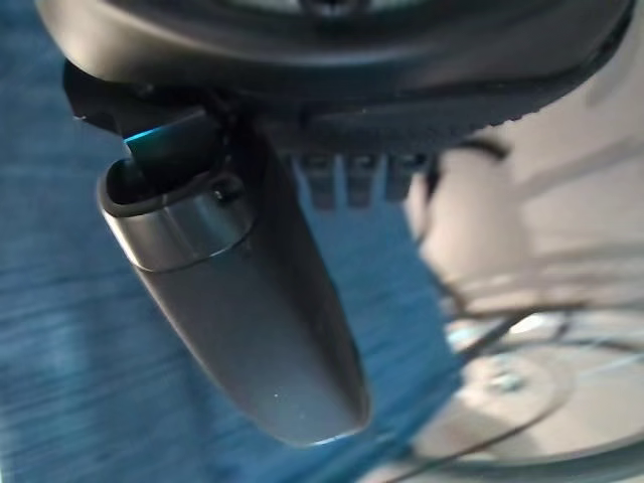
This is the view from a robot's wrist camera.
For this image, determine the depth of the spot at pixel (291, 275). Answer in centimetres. About 7.0 centimetres.
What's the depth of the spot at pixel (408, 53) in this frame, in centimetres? Estimated at 4.8 centimetres.
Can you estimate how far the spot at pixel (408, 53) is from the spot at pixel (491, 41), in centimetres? Just about 1.3 centimetres.
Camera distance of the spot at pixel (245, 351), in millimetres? It's 72 millimetres away.
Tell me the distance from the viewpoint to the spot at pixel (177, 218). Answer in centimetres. I'd estimate 5.6 centimetres.
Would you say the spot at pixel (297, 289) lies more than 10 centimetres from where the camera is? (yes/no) no
